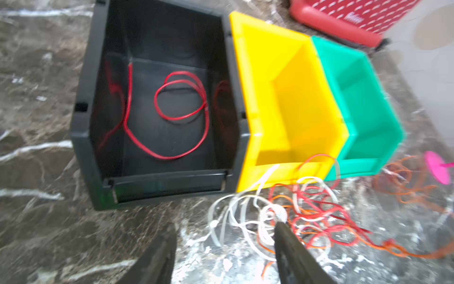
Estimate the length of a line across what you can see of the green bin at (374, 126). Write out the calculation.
True size ≈ 18.5 cm
Edge pixels: (349, 48), (376, 173)
Apparent size = √((376 − 349)² + (173 − 48)²) = 128 px
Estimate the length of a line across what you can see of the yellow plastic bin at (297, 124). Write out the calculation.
True size ≈ 18.1 cm
Edge pixels: (287, 29), (293, 182)
Apparent size = √((293 − 287)² + (182 − 29)²) = 153 px
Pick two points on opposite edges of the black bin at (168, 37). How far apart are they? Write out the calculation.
True size ≈ 11.9 cm
Edge pixels: (74, 109), (239, 85)
Apparent size = √((239 − 74)² + (109 − 85)²) = 167 px
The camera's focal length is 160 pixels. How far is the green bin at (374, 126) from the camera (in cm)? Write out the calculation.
Distance from the camera = focal length × true size ÷ apparent size = 160 × 18.5 ÷ 128 = 23.1 cm
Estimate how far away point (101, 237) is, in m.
0.140
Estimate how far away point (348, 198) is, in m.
0.251
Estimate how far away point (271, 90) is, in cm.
26.8
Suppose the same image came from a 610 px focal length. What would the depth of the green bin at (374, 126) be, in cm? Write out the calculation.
Distance from the camera = focal length × true size ÷ apparent size = 610 × 18.5 ÷ 128 = 88.2 cm
